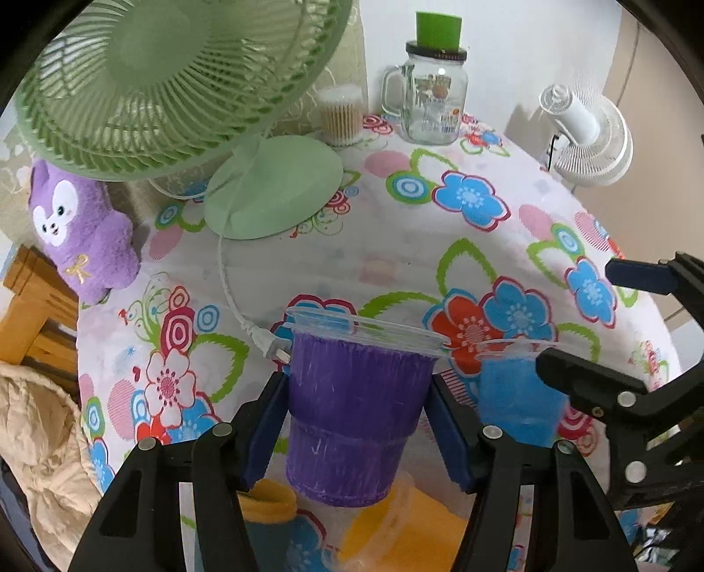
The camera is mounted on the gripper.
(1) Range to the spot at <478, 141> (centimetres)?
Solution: around 31.1 cm
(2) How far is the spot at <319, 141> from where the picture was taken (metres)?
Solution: around 0.290 m
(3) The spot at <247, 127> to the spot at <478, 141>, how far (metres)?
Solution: around 0.326 m
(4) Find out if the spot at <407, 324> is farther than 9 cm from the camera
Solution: yes
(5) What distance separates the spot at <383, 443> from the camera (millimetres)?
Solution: around 92 mm
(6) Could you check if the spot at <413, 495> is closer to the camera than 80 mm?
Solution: no
